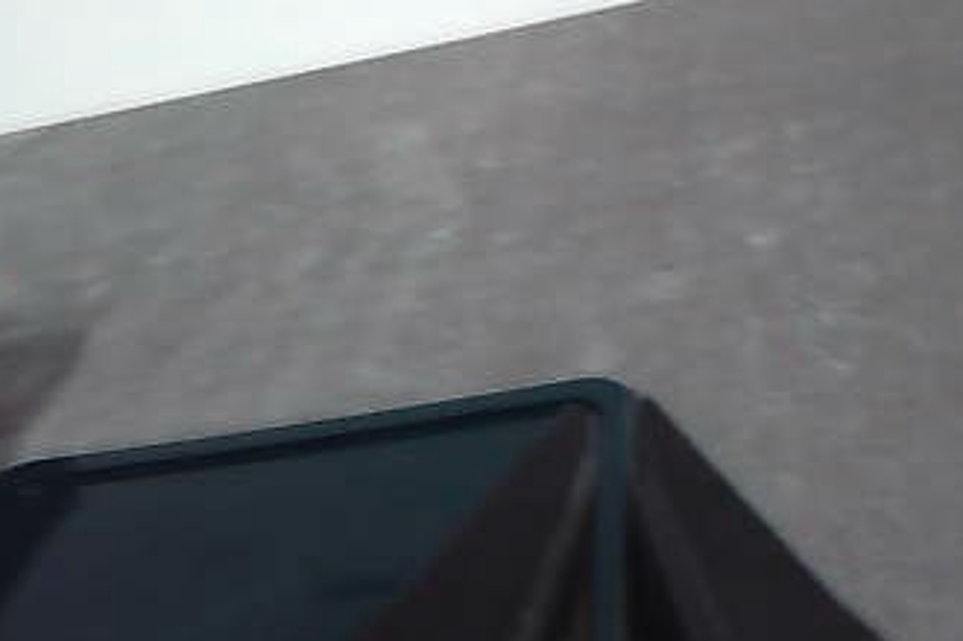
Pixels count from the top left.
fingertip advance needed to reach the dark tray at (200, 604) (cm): 23.7
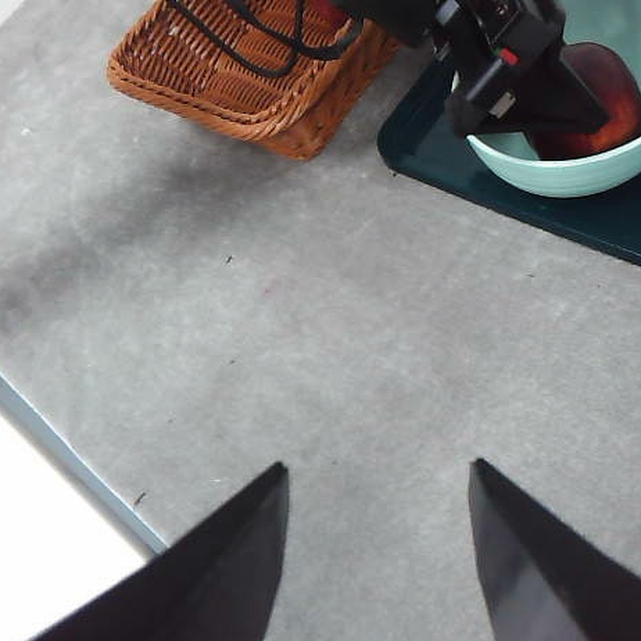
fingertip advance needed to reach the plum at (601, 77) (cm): 21.8
